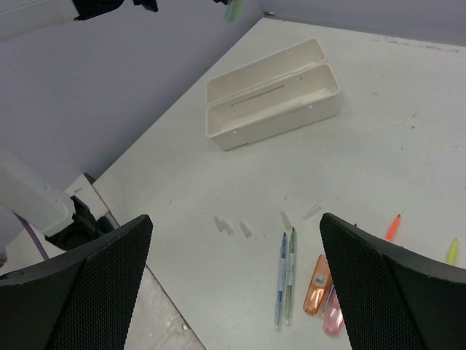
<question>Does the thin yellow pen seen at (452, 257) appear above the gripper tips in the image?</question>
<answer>No.</answer>
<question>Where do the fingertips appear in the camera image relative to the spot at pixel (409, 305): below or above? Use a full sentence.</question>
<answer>In the camera image, the fingertips are above the spot at pixel (409, 305).</answer>
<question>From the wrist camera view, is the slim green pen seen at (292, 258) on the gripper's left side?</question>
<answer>No.</answer>
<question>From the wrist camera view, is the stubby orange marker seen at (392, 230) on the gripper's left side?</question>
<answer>No.</answer>
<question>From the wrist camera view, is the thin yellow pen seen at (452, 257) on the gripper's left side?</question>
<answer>No.</answer>
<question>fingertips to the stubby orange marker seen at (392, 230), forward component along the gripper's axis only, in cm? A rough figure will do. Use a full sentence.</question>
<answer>The gripper's remaining advance to be level with the stubby orange marker seen at (392, 230) is 12 centimetres.</answer>
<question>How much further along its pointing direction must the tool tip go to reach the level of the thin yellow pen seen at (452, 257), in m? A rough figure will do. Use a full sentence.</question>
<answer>Measured along the approach axis, the fingertips are short of the thin yellow pen seen at (452, 257) by 0.07 metres.</answer>
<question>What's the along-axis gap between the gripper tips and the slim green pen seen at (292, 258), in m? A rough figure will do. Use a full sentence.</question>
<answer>The approach depth from the fingertips to the slim green pen seen at (292, 258) is about 0.11 metres.</answer>
